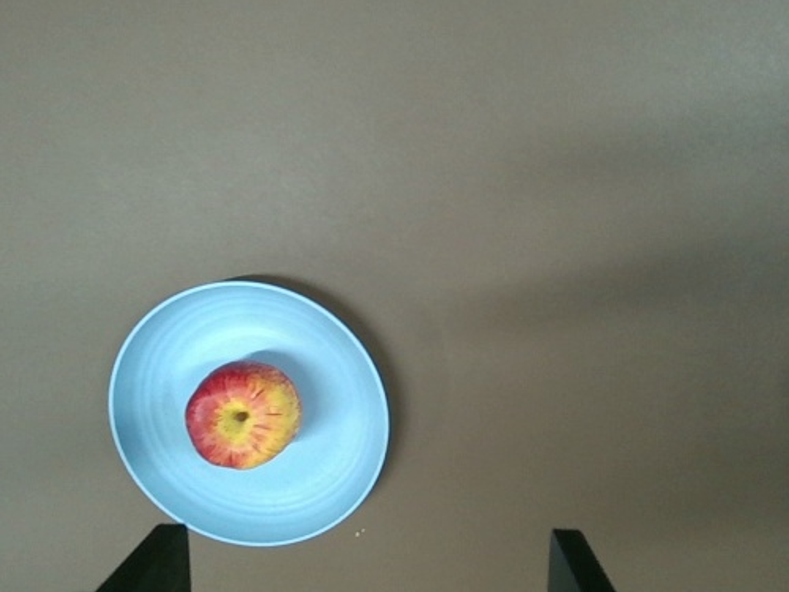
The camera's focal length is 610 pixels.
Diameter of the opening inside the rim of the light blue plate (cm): 19.0
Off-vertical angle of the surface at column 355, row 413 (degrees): 76
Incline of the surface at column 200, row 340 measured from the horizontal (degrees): 10
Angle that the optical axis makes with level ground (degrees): 78
